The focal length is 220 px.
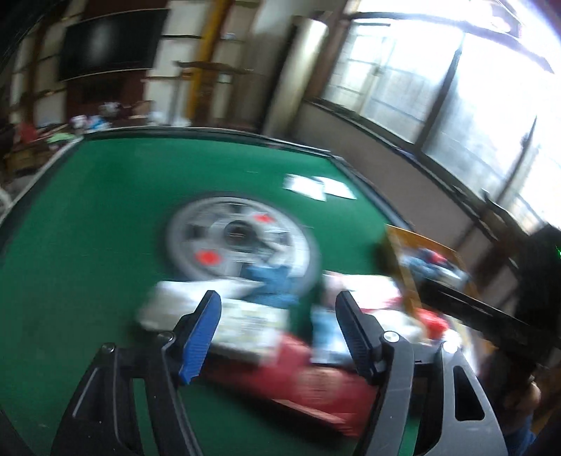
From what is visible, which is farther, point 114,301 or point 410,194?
point 410,194

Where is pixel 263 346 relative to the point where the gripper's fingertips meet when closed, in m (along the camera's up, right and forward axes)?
(-0.051, -0.011, 0.024)

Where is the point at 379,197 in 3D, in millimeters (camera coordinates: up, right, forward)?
(121, 308, 597)

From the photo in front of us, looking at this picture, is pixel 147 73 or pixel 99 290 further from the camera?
pixel 147 73

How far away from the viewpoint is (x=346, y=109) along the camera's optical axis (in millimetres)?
1554

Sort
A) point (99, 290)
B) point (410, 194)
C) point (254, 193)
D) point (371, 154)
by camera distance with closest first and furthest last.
1. point (99, 290)
2. point (254, 193)
3. point (410, 194)
4. point (371, 154)

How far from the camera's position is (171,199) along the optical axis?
12.52 inches

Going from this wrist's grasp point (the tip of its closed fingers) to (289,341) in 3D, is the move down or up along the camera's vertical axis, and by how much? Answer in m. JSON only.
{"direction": "down", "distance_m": 0.062}

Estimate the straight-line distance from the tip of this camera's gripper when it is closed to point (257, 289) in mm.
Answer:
88

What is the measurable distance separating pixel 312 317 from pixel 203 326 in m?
0.18

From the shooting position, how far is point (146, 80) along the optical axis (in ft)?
4.67

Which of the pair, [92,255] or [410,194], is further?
[410,194]

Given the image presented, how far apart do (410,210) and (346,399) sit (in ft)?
3.95

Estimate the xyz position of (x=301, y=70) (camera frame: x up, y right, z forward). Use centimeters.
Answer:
(157.5, 21.8, 158.1)

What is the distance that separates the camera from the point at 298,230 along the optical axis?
35.7 cm

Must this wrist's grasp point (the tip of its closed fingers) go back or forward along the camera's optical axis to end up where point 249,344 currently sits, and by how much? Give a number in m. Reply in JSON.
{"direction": "forward", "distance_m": 0.024}

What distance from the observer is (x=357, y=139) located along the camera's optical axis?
140.5 cm

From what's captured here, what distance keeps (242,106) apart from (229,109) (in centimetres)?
14.5

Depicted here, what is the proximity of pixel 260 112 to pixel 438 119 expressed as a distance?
161.2 cm

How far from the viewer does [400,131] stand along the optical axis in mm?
1274

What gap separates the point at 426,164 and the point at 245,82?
1.86 m

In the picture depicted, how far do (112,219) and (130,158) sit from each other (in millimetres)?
213

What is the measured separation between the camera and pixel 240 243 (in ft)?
0.97

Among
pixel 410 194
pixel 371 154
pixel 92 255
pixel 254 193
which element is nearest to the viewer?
pixel 92 255

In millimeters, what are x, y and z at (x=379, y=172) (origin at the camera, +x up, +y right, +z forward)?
(430, 672, 1268)

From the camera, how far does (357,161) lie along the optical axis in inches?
56.57

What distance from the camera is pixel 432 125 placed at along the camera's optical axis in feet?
3.09
